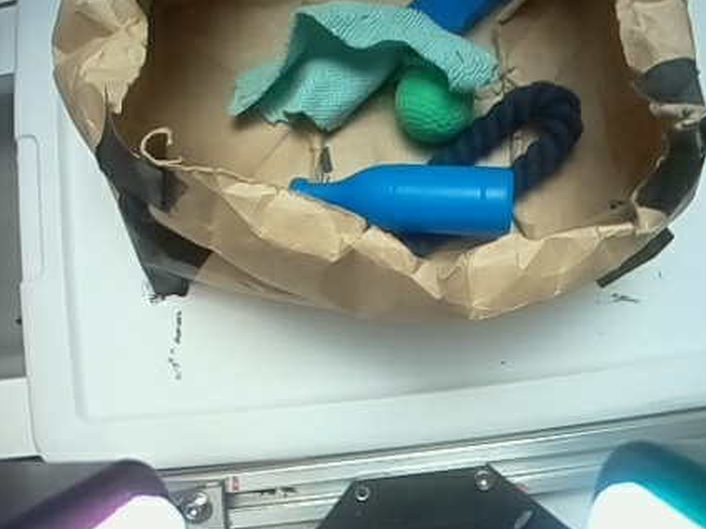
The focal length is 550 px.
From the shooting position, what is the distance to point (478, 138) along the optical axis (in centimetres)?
28.6

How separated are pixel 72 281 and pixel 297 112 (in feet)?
0.493

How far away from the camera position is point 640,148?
0.285 metres

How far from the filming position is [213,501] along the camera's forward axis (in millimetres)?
272

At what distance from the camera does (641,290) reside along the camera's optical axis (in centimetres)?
27.8

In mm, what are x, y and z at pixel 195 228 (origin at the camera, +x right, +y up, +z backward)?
(-57, 13, -201)

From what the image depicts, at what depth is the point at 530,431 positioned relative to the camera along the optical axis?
271 mm

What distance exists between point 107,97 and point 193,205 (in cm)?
5.0

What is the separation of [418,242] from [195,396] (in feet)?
0.459

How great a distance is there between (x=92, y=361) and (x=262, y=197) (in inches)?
6.41

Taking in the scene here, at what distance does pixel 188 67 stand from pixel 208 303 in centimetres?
13.2

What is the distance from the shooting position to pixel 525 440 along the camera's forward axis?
0.886ft

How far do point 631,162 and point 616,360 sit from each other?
104mm

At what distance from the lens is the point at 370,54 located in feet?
0.905

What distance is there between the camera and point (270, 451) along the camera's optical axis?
0.275 meters

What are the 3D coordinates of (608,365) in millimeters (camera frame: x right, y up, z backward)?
(131, -51, -273)

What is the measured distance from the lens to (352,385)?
0.914 ft

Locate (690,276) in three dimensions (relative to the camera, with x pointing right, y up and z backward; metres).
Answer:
(0.177, -0.006, -0.278)
